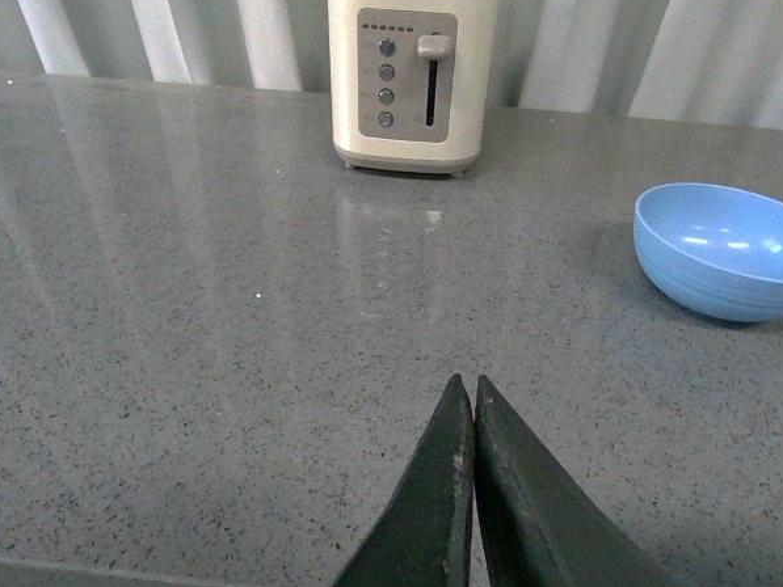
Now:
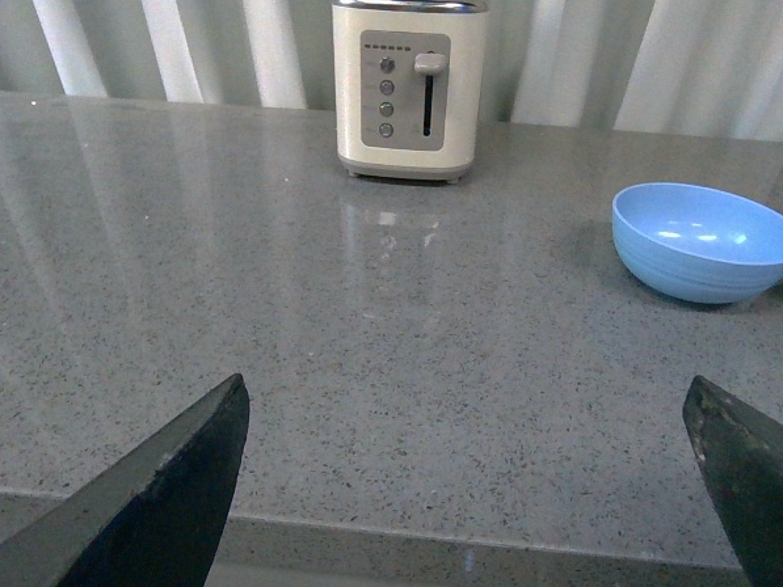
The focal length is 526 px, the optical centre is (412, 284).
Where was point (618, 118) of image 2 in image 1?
[633, 104]
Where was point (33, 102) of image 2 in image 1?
[9, 81]
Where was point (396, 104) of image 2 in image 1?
[397, 90]
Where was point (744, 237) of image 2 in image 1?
[779, 246]
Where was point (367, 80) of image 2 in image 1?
[365, 64]
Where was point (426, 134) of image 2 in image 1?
[429, 124]
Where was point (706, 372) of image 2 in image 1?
[740, 404]
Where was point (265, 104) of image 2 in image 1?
[257, 85]
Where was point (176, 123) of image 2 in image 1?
[162, 106]
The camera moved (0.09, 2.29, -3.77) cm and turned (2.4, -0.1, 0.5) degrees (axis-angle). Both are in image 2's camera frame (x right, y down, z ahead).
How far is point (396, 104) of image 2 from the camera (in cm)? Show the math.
Match in image 1: (397, 90)
Lens distortion: small
Without the rotation = (397, 90) rotated by (-2.4, 0.1, -0.5) degrees = (397, 115)
Disparity in y = 115 - 104 = 11 px
Pixels from centre = 115 - 284 = -169 px
Depth = (focal length · move down - pixels from centre · move ahead) / disparity = (526 · 2.29 - (-169) · (-3.77)) / 11 = (1204.54 - 637.13) / 11 = 567.41 / 11 = 51.6 cm
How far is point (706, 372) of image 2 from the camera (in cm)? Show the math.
Match in image 1: (740, 404)
Lens distortion: small
Without the rotation = (740, 404) rotated by (-2.4, 0.1, -0.5) degrees = (746, 425)
Disparity in y = 425 - 372 = 53 px
Pixels from centre = 425 - 284 = 141 px
Depth = (focal length · move down - pixels from centre · move ahead) / disparity = (526 · 2.29 - 141 · (-3.77)) / 53 = (1204.54 - (-531.57)) / 53 = 1736.11 / 53 = 32.8 cm
